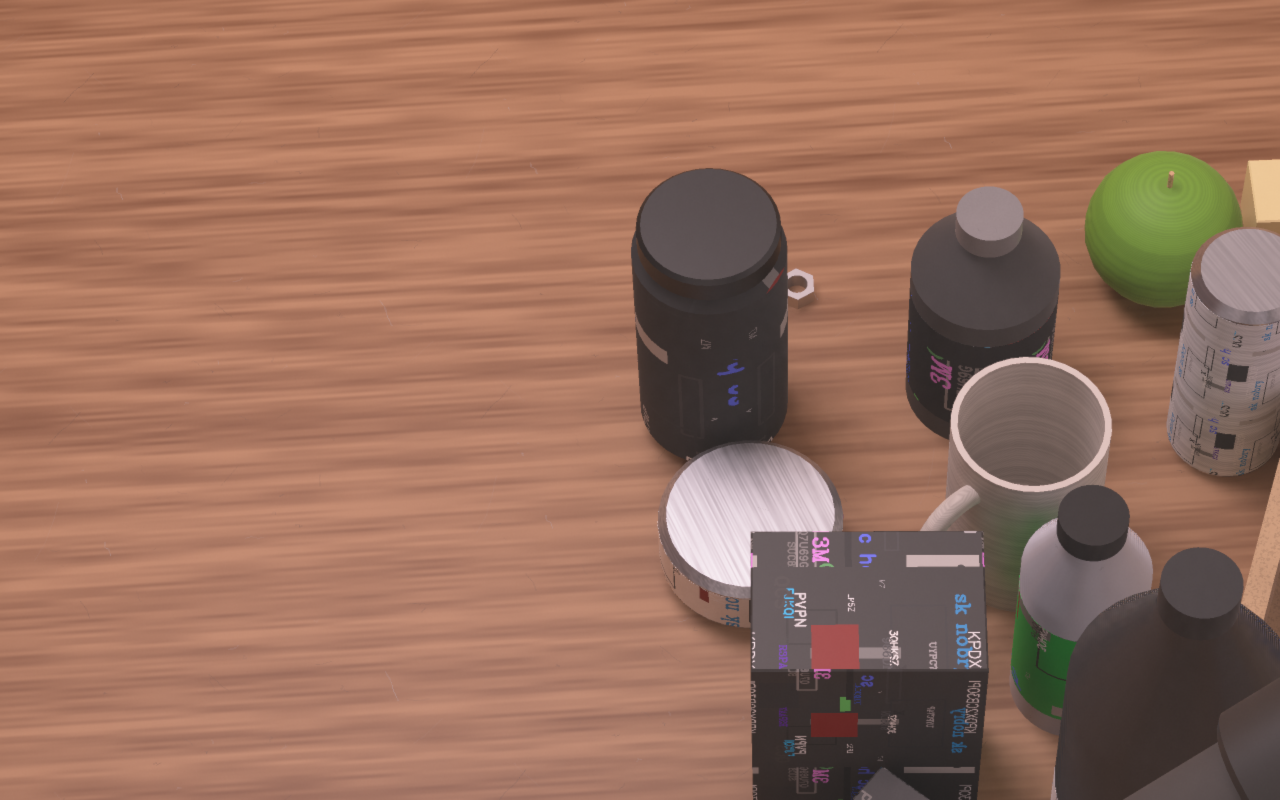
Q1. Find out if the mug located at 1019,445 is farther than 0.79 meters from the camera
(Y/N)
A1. Y

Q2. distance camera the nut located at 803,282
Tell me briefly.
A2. I'd estimate 1.78 meters.

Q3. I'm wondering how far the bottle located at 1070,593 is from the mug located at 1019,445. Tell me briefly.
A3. I get 0.15 meters.

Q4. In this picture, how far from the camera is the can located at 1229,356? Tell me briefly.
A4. The camera is 1.63 meters from the can located at 1229,356.

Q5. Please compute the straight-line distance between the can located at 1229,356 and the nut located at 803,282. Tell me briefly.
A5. 0.24 meters or so.

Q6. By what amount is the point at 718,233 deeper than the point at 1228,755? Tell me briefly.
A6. Depth difference is 0.41 meters.

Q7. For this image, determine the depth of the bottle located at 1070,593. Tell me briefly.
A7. Around 1.56 meters.

